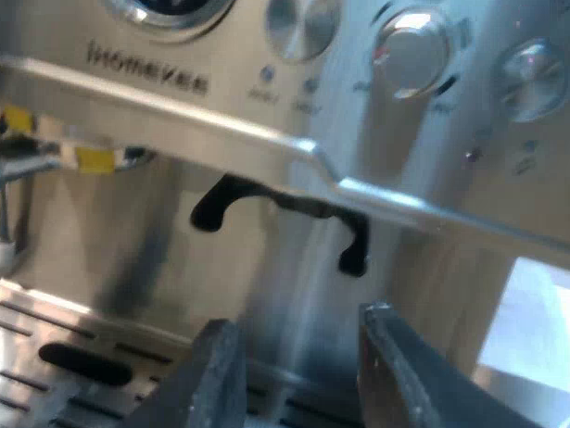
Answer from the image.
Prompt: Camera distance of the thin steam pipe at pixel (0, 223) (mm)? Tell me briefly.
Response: I'd estimate 347 mm.

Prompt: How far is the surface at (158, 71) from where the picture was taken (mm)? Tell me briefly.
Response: Maybe 174 mm.

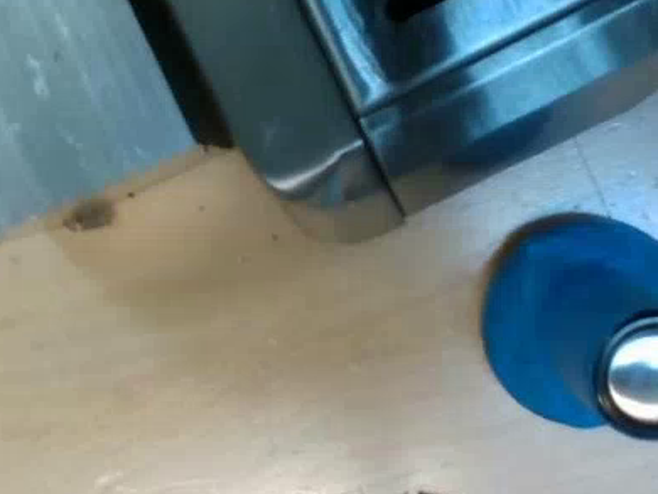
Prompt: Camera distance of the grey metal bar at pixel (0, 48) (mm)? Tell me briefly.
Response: I'd estimate 186 mm.

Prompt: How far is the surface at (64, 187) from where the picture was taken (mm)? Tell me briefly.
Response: Maybe 189 mm.

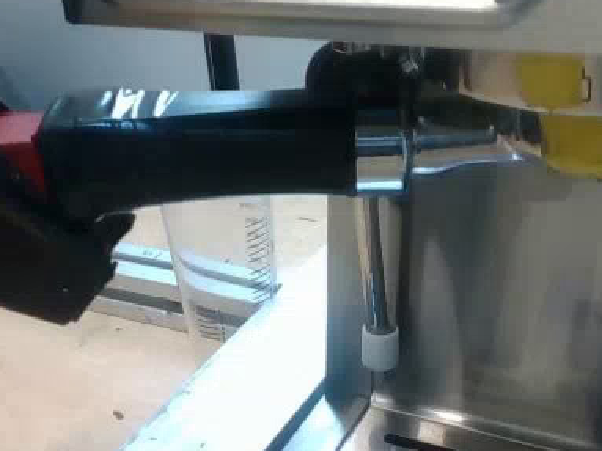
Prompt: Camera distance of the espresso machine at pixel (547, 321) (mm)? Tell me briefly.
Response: I'd estimate 306 mm.

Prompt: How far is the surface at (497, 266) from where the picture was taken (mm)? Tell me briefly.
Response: Maybe 306 mm.

